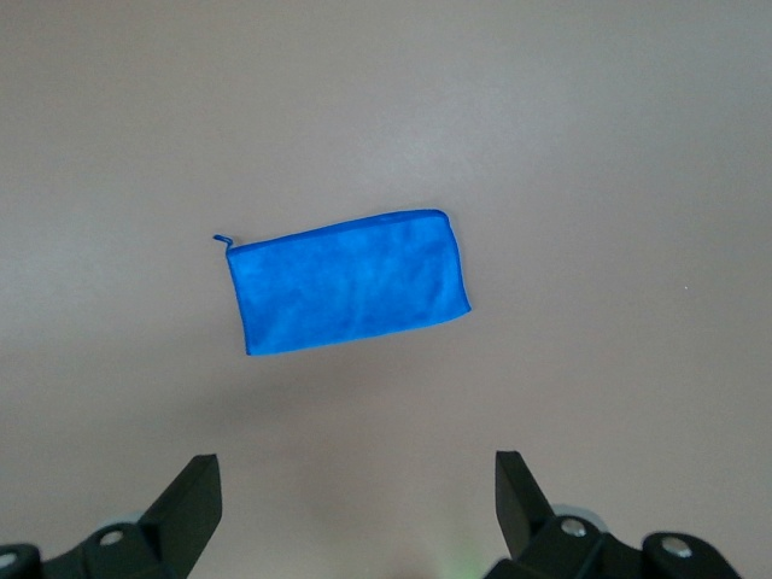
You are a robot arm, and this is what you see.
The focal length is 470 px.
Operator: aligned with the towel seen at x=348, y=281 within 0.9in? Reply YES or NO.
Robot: NO.
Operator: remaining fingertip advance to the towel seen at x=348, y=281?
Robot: About 445mm.
